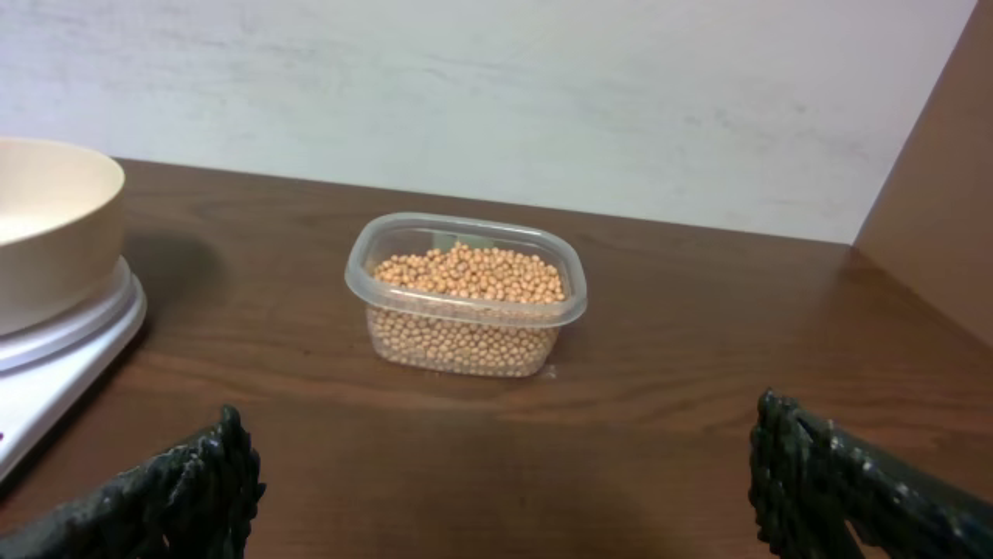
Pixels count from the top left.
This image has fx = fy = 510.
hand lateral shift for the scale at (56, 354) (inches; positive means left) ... 9.7
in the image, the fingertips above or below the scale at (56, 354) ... below
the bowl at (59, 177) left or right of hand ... left
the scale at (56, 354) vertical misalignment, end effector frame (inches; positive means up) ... -3.3
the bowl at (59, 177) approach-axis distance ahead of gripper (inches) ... 10.1
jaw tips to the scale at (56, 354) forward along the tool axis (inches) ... 6.4
